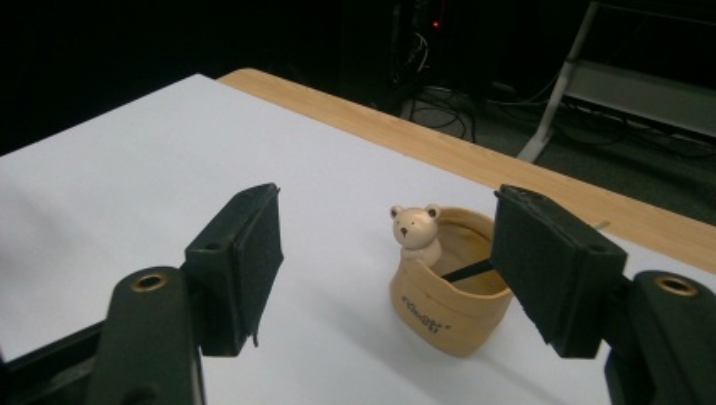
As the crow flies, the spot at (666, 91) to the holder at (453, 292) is 1534 millimeters.
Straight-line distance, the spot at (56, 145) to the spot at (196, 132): 171 millimeters.
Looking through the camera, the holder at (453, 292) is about 212 millimeters away.
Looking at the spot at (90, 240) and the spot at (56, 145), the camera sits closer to the spot at (90, 240).
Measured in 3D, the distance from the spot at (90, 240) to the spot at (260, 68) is 1340 millimeters.
